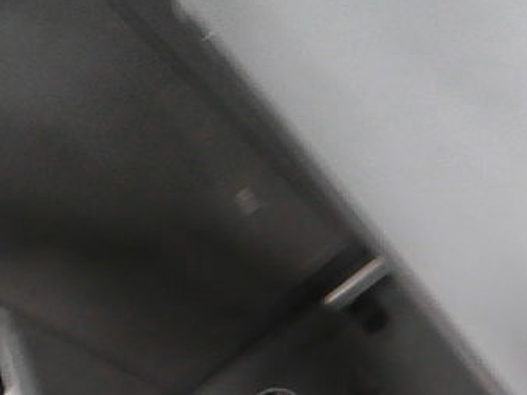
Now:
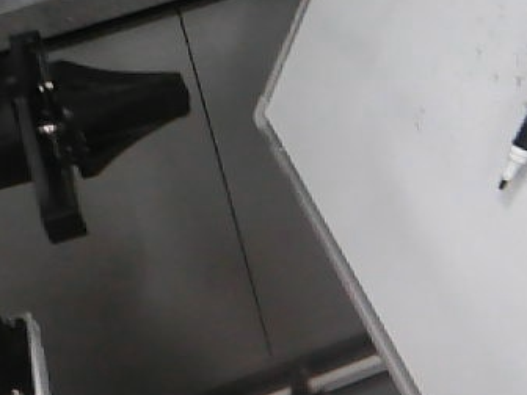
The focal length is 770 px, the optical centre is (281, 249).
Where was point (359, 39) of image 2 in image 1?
out of view
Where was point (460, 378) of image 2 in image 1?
[424, 230]
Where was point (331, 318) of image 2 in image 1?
hidden
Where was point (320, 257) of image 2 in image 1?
hidden
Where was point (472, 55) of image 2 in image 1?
out of view
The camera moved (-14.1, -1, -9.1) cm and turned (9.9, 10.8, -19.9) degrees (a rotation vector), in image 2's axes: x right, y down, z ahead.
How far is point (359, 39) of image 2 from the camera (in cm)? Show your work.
In image 1: out of view, so can't triangulate
Depth ~ 69.9 cm
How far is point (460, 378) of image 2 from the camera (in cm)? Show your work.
In image 1: (424, 230)
Lens distortion: small
Without the rotation = (424, 230) rotated by (-9.9, -10.8, 19.9) degrees = (256, 386)
Disparity in x = 256 - 460 = -204 px
Pixels from centre = 256 - 281 = -25 px
Depth = (focal length * move right - pixels from centre * move ahead) / disparity = (770 * (-14.1) - (-25) * (-9.1)) / (-204) = (-10857 - 227.5) / (-204) = -11084.5 / (-204) = 54.3 cm
